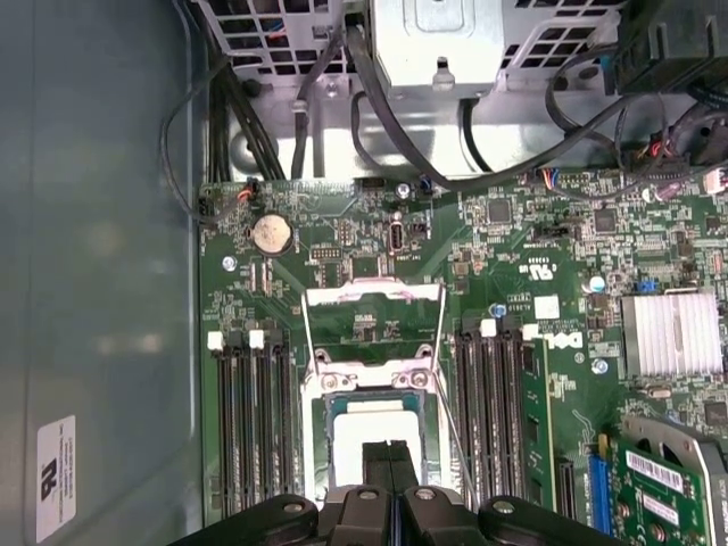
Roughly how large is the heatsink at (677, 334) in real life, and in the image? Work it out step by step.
True size ~ 4.9 cm
Edges: (625, 338), (719, 331)
Size in the image = sqrt((719 - 625)**2 + (338 - 331)**2) = 94 px
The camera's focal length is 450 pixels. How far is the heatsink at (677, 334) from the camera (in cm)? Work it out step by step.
Depth = focal length * true size / size in the image = 450 * 4.9 / 94 = 23.5 cm
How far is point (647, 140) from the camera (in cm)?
26.0
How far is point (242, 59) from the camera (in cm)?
23.8
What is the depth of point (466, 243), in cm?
24.3
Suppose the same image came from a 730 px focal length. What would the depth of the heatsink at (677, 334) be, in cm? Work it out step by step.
Depth = focal length * true size / size in the image = 730 * 4.9 / 94 = 38.1 cm
